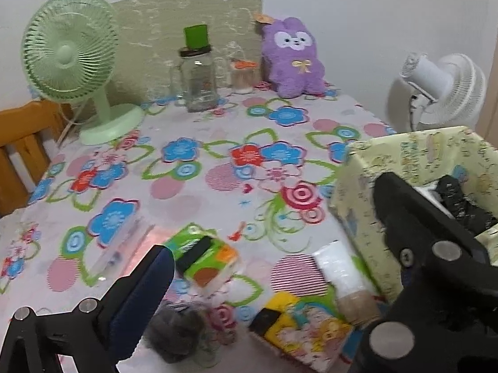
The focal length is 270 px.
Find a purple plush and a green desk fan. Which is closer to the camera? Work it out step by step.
Purple plush: pixel (296, 70), depth ~ 60.5 cm
Green desk fan: pixel (69, 44), depth ~ 32.3 cm
Compare the depths: 32.3 < 60.5
Closer to the camera: green desk fan
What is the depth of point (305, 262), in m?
0.277
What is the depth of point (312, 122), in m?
0.525
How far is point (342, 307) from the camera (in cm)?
22.3
